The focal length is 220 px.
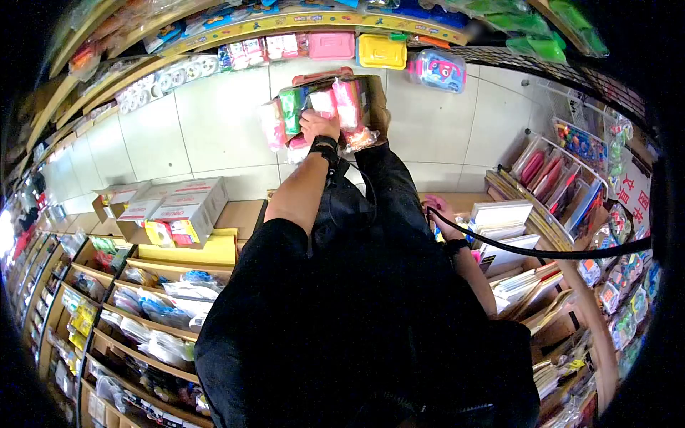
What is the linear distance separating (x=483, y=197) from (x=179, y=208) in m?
2.31

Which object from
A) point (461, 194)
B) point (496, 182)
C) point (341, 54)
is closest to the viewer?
point (341, 54)

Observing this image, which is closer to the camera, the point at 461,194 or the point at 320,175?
the point at 320,175

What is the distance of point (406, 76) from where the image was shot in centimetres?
101.6

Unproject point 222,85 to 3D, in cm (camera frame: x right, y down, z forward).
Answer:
(-59.3, -68.6, 94.2)

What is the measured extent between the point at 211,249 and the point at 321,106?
35.18 inches

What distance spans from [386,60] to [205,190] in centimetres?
117.1

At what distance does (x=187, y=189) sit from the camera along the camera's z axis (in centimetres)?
116.6

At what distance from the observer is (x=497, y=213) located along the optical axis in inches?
39.87

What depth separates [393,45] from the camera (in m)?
0.73

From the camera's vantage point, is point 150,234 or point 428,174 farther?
point 428,174

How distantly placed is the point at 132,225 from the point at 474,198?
9.347 feet

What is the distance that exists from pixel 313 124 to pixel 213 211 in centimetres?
91.4

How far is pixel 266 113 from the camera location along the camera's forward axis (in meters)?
0.56

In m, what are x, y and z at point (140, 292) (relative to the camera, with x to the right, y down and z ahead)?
(-0.994, 0.420, 0.749)

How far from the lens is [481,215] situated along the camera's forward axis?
996 mm

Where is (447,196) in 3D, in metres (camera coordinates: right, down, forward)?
(0.951, -0.122, 1.637)

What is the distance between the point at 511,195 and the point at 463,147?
55.3cm

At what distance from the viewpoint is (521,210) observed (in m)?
1.05

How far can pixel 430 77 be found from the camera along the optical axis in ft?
2.53

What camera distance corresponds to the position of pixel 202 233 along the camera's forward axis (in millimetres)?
963

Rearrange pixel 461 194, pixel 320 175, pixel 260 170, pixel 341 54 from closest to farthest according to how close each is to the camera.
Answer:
1. pixel 320 175
2. pixel 341 54
3. pixel 260 170
4. pixel 461 194

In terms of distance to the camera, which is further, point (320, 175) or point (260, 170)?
point (260, 170)
